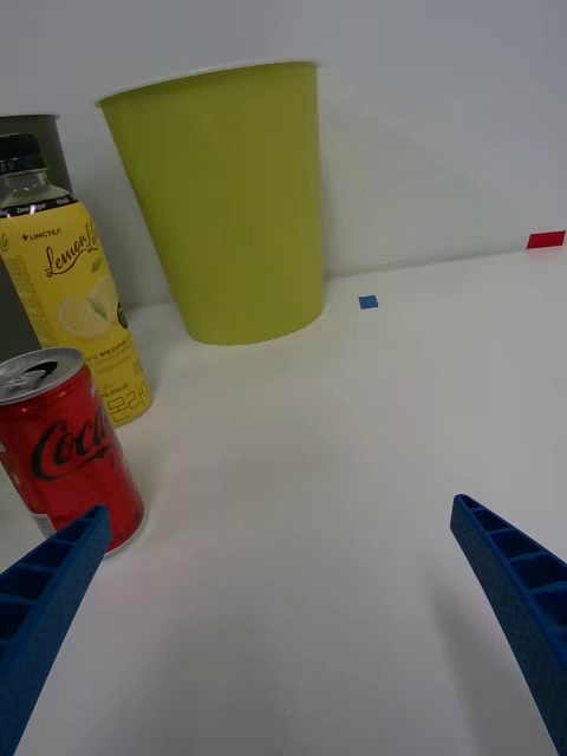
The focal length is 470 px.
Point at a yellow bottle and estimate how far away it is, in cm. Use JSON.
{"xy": [50, 248], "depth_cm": 29.3}
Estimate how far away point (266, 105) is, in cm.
36.2
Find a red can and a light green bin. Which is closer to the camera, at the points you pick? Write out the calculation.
Red can: pixel (56, 440), depth ~ 20.7 cm
Light green bin: pixel (229, 190), depth ~ 38.8 cm
Comparison: 20.7 < 38.8
Closer: red can
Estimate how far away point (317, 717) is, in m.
0.167
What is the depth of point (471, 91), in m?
0.509
